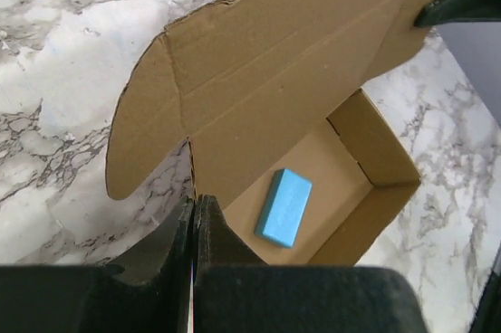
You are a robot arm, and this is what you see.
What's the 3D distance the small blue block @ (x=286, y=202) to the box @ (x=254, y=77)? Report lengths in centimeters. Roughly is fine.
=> Best guess: 16 centimeters.
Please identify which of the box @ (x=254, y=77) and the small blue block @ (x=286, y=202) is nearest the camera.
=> Should be the box.
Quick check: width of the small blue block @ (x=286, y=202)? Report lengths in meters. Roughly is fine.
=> roughly 0.03 meters
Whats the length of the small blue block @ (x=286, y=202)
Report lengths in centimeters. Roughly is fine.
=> It measures roughly 6 centimeters.
